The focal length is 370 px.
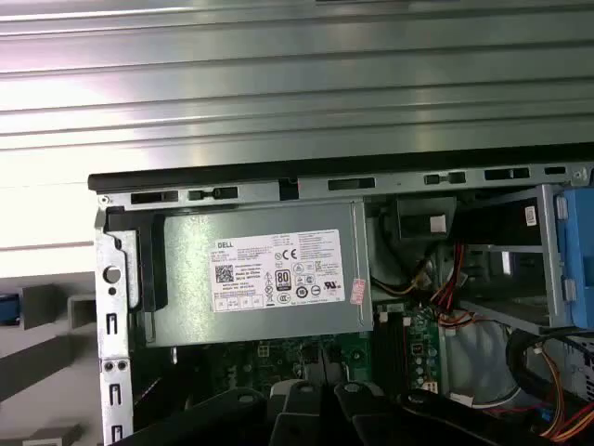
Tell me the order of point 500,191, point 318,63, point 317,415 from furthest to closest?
point 318,63
point 500,191
point 317,415

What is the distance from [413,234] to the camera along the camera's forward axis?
0.222 m

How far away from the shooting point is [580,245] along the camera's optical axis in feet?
0.683

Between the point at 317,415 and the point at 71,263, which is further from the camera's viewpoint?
the point at 71,263

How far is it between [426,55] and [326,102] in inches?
4.67

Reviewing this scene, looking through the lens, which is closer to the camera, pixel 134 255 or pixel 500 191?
pixel 134 255

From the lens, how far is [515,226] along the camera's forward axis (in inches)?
9.89

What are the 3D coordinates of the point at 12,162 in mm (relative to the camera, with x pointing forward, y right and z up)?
(373, -293, 67)

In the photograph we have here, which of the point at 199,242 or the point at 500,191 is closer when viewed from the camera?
the point at 199,242

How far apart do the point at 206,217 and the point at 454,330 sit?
0.278 metres

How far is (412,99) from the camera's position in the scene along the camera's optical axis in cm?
38.3

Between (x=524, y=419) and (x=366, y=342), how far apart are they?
0.177 meters

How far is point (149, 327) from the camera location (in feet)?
0.697

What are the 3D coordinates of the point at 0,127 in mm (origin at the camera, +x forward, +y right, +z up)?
(375, -306, 103)

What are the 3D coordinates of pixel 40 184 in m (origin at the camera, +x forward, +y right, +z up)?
(0.372, -0.263, 0.044)

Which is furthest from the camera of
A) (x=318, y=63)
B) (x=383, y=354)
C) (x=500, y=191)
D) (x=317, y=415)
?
(x=318, y=63)

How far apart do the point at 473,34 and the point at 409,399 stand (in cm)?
40.7

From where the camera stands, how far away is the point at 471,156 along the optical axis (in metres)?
0.211

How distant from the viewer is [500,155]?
0.212 metres

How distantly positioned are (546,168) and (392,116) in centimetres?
19.2

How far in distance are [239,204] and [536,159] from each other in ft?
0.574

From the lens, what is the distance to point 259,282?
0.215m

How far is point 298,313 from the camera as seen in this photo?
215 mm
